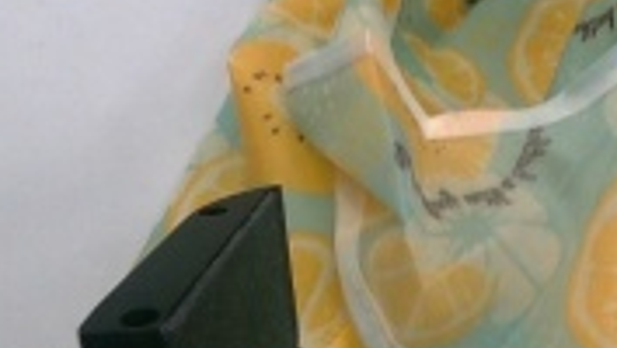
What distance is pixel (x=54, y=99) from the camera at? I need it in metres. Pixel (x=54, y=99) sits about 0.231 m away.
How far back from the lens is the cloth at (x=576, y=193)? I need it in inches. Looks like 6.0 in.
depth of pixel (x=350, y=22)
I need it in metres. That's 0.169 m.
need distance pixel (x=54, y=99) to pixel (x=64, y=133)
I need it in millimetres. Best guess: 13 mm.
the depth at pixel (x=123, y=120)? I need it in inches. Around 9.0 in.
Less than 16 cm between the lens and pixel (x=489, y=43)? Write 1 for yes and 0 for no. 0
